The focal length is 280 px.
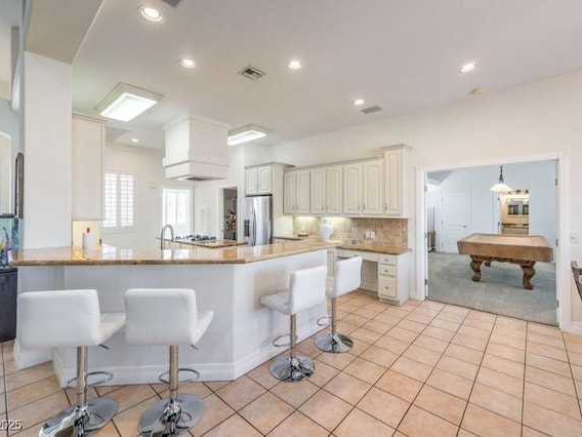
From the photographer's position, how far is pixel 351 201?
494 cm

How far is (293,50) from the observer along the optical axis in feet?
8.97

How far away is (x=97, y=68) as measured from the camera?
9.96 feet

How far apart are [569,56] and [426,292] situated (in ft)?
11.4

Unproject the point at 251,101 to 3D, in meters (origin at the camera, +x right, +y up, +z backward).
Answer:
(-0.56, 1.68, -3.94)

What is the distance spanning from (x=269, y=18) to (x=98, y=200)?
8.56 ft

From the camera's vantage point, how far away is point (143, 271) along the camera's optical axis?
2268mm

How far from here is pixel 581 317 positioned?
3.25 m

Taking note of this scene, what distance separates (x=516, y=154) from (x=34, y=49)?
538 cm

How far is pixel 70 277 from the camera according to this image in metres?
2.19

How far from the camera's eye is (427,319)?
372 cm

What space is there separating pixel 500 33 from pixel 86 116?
4.19 meters

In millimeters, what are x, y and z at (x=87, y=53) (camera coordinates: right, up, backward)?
(-2029, 1642, -2765)

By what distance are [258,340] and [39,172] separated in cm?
249

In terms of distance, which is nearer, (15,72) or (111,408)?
(111,408)

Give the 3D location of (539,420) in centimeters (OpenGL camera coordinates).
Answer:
(175, -142, -192)

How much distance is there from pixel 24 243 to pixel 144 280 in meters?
1.17

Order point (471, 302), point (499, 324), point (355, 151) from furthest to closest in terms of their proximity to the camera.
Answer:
point (355, 151) → point (471, 302) → point (499, 324)

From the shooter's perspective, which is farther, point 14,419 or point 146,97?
point 146,97

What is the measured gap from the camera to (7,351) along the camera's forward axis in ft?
9.30

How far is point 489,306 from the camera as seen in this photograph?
4.17 m

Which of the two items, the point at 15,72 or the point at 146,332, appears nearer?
the point at 146,332

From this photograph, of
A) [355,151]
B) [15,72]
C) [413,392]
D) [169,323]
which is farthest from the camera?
[355,151]
